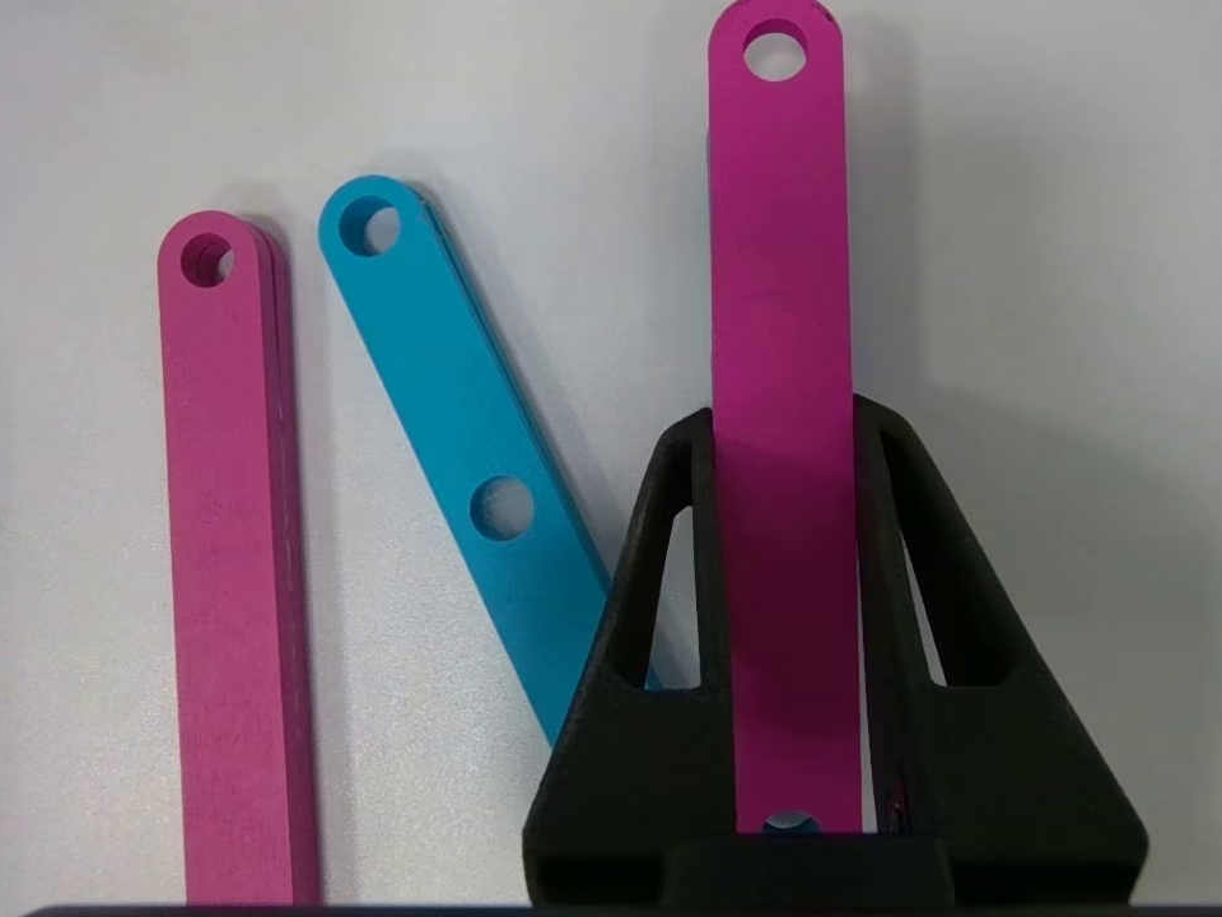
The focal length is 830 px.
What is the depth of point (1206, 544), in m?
0.13
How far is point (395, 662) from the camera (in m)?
0.14
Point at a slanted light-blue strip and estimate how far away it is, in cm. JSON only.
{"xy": [455, 434], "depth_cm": 13.1}
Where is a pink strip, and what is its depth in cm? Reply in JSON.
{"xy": [778, 254], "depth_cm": 12.0}
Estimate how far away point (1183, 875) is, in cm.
12.2
